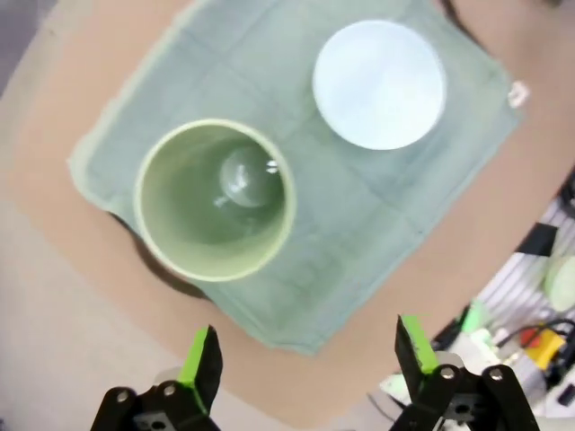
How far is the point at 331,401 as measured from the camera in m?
0.392

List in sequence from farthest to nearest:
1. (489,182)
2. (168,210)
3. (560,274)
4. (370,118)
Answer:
(560,274), (489,182), (370,118), (168,210)

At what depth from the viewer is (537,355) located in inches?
18.54

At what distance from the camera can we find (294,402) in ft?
1.288

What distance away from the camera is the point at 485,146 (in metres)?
0.314

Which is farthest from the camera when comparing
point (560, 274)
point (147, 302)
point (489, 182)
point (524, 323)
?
point (524, 323)

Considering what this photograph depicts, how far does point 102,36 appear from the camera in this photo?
29.1 centimetres

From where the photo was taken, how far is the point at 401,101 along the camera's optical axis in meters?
0.253

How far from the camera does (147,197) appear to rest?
0.173 m

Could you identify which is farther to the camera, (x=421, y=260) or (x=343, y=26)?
(x=421, y=260)

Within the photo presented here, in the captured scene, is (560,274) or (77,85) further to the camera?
(560,274)

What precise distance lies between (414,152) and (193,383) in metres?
0.286

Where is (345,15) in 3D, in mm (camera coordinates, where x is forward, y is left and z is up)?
(280, -58, 205)

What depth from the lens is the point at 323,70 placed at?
0.250 m

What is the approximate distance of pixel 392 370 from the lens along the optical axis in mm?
380

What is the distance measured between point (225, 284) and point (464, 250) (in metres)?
0.274

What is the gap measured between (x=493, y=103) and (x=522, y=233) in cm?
16.9

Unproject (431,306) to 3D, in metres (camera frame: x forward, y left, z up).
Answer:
(0.358, -0.173, -0.103)

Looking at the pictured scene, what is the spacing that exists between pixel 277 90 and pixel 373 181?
13.0 cm

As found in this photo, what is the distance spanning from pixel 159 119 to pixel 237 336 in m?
0.257

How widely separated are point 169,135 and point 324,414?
41.1cm

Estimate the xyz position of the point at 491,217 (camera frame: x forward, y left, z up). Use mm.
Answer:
(332, -239, 3)

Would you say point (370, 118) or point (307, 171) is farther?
point (307, 171)
